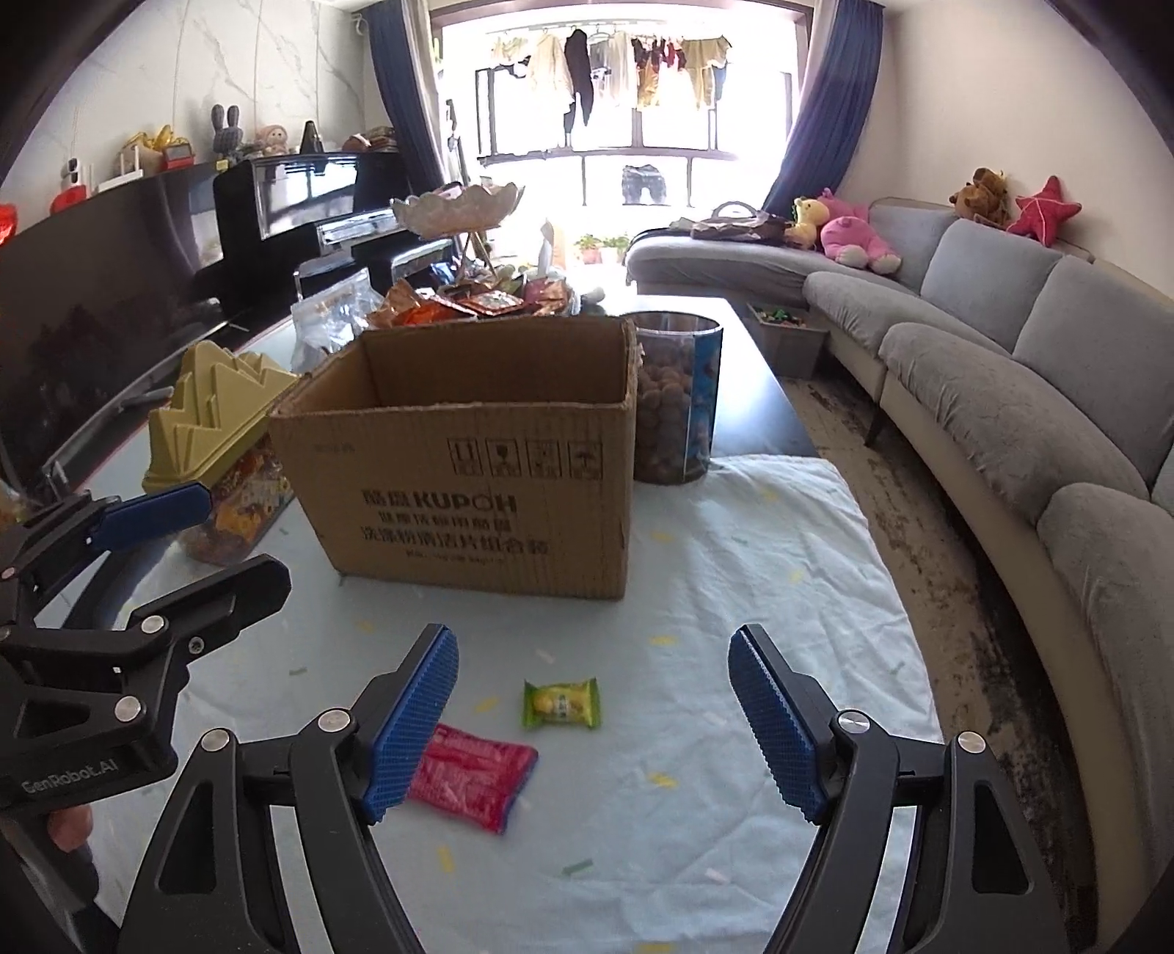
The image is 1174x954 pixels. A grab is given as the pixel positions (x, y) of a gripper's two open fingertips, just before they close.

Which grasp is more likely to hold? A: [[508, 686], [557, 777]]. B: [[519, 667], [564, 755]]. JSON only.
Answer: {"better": "B", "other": "slips"}

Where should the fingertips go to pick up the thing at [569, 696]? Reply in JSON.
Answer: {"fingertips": [[563, 671], [563, 741]]}

